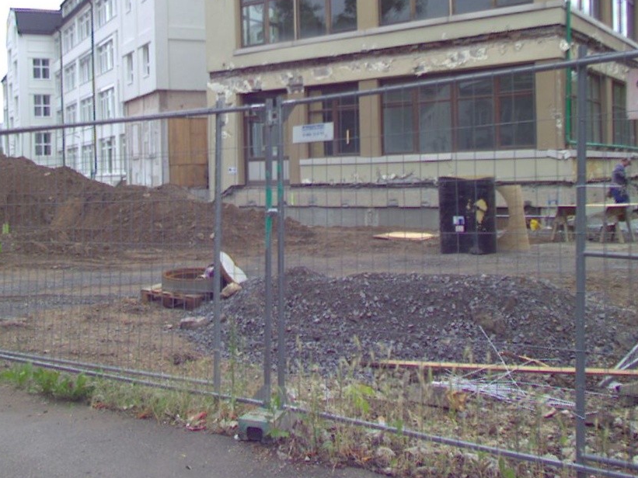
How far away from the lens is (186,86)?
41.3m

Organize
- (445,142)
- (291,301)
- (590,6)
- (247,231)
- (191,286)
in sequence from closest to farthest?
(291,301), (191,286), (247,231), (590,6), (445,142)

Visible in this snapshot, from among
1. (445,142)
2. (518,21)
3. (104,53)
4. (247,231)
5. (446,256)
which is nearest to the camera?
(446,256)

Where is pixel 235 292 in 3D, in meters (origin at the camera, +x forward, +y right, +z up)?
(8.50, -0.93, -0.57)

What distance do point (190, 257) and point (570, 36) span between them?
1399 centimetres

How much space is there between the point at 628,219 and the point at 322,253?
6.87 meters

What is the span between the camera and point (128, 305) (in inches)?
347

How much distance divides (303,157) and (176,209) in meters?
10.2

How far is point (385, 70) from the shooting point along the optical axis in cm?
2602

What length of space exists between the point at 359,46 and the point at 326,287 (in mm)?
19812

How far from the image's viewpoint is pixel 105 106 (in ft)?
208

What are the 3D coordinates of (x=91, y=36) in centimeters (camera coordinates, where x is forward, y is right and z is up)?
(6684, -2049, 1774)

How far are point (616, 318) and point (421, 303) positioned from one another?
6.78 feet

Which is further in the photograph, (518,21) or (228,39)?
(228,39)

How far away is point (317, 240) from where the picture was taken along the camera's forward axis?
18.7m

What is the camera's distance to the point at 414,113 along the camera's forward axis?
2593 cm

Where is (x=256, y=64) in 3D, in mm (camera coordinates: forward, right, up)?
(28610, -2349, 6345)

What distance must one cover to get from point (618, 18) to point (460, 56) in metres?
9.70

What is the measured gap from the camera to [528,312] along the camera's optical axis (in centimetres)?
719

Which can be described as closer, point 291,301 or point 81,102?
point 291,301

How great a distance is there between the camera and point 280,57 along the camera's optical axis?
2802 cm

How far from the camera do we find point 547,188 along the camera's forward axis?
23807 mm

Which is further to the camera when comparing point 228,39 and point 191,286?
point 228,39
